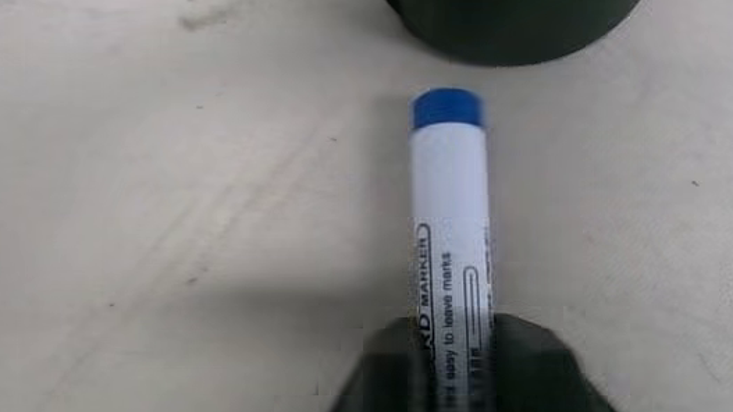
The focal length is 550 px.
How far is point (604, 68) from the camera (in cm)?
11.9
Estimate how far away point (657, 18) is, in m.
0.12
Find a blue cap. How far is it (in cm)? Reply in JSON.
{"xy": [440, 106], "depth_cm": 9.9}
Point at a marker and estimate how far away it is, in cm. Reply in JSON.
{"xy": [449, 159], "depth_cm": 9.7}
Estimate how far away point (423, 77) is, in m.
0.12
